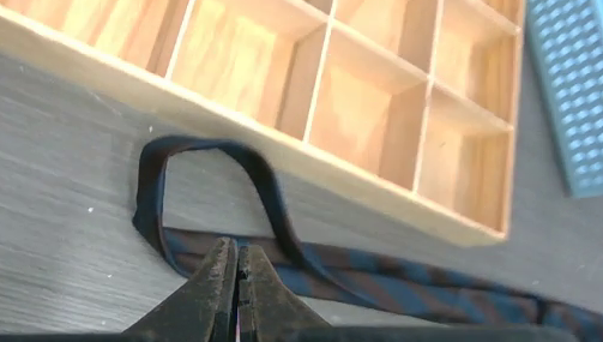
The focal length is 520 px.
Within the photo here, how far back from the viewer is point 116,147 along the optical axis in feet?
1.137

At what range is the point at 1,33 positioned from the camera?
29.4cm

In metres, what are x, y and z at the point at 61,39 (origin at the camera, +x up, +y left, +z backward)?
(0.077, 0.140, -0.291)

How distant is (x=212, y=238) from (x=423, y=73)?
0.230 metres

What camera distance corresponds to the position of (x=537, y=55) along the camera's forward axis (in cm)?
64.1

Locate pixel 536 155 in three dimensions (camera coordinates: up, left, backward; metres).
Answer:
(0.017, -0.260, -0.609)

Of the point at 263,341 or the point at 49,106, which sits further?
the point at 49,106

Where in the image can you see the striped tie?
(408, 291)

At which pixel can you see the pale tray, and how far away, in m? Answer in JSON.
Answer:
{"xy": [241, 129], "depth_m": 0.354}

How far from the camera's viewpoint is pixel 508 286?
21.24 inches

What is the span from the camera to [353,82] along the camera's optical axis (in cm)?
47.4

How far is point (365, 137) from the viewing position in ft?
1.537

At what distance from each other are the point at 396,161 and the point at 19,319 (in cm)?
31.5

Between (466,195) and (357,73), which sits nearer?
(357,73)

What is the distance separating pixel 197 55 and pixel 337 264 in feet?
0.655

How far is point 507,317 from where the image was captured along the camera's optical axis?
51.6 cm

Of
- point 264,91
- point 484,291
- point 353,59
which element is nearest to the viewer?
point 264,91

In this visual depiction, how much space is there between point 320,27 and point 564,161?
369mm

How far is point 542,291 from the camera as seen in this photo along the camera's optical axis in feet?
1.856
